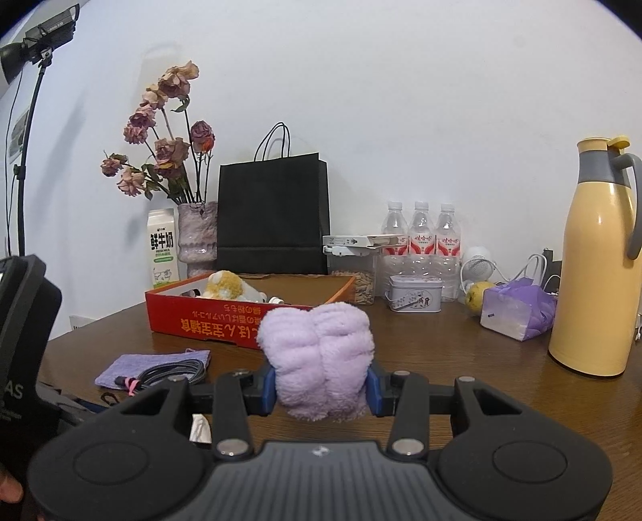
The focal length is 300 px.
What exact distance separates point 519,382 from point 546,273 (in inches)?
17.88

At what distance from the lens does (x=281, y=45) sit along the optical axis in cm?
62.8

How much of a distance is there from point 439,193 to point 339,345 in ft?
2.090

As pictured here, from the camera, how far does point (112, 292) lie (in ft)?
3.040

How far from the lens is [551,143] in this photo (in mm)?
535

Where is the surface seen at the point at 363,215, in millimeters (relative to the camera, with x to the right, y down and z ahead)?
(101, -176, 693)

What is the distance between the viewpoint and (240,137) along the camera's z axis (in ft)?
2.335

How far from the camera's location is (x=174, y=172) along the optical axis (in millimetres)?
580

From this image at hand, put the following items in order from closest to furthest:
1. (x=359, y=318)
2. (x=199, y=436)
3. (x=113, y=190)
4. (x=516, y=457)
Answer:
(x=516, y=457) < (x=359, y=318) < (x=199, y=436) < (x=113, y=190)

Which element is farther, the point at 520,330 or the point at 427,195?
the point at 427,195

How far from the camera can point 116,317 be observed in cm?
54.7

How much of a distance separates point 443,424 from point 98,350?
1.612 ft

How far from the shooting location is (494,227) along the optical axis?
62.7cm

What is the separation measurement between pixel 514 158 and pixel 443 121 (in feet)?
0.661

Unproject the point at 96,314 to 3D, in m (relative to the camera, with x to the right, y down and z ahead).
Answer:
(-0.930, 0.105, 0.976)

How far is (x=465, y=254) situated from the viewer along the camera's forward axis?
2.031ft

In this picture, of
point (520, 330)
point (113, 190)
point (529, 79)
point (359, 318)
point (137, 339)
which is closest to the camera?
point (359, 318)

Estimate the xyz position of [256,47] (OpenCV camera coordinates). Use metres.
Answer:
(-0.190, -0.709, 0.641)

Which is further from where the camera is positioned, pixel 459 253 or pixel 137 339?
pixel 459 253

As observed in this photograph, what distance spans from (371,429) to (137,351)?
14.07 inches

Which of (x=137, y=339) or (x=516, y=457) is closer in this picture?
(x=516, y=457)

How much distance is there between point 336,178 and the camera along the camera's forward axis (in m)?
0.688

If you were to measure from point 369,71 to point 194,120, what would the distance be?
1.709ft
